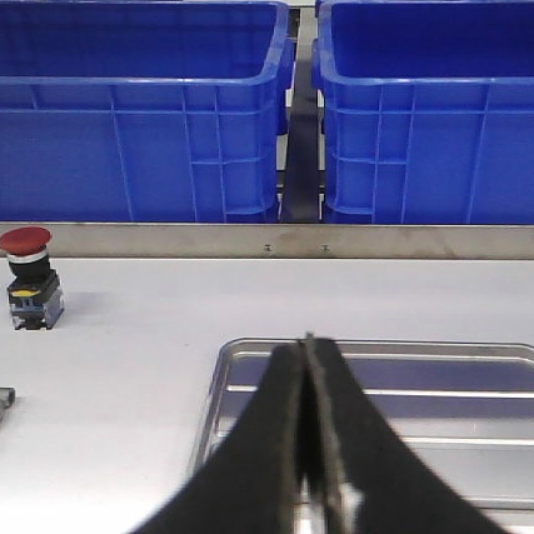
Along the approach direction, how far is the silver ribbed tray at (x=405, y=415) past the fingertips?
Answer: about 216 millimetres
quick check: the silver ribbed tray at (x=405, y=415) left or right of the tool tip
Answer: right
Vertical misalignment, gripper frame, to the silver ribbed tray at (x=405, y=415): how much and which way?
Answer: 177 millimetres down
